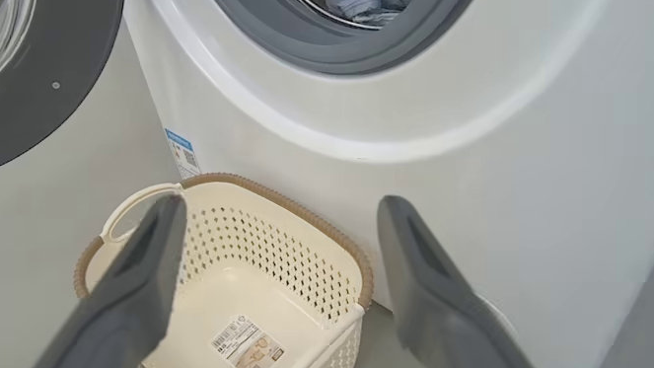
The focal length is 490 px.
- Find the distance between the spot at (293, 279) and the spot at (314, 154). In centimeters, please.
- 19.2 centimeters
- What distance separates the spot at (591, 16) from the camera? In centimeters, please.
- 26.0 centimeters
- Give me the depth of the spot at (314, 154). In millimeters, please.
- 478 millimeters
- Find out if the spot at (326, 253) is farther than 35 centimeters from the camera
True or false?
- True
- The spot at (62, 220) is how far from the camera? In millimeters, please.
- 747 millimeters
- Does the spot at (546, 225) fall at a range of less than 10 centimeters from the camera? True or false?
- False
